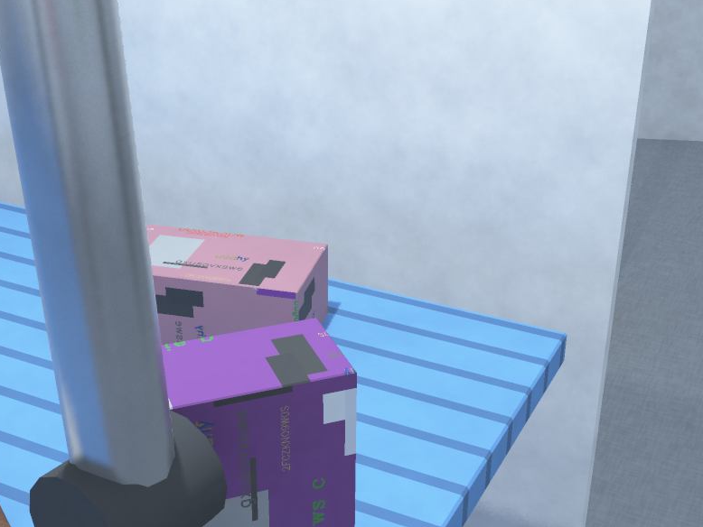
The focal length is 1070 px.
Is pixel column 199, row 366 more in the foreground than pixel column 398, row 376? Return a boolean.
true
From where this photo was taken, how far away is the box at column 233, row 281 (millimetres)?
I'd estimate 838 mm.
What distance is pixel column 117, row 124 from the camera at (millimetres)?
I'd say 403 mm.
Report the depth value at pixel column 673, row 285. (in millimetres)
Around 2662 mm.
which of pixel column 174, row 75 and pixel column 219, row 417 does the camera see from farther away
That would be pixel column 174, row 75.
I'd like the distance from the camera to pixel column 152, row 243. (in millimetres)
The camera is 902 mm from pixel column 152, row 243.
